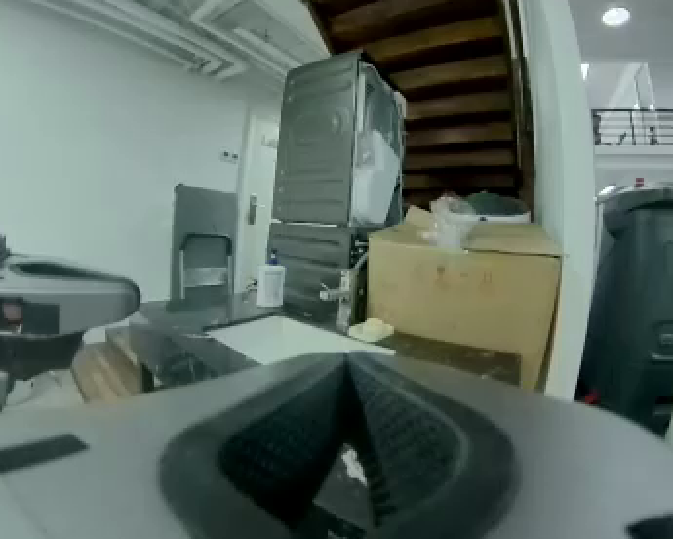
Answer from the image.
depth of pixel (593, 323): 0.91m
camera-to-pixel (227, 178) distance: 2.79m
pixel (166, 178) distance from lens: 2.29m
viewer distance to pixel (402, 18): 1.45m
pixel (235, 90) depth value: 2.65m
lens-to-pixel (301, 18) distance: 1.64m
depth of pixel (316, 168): 1.30m
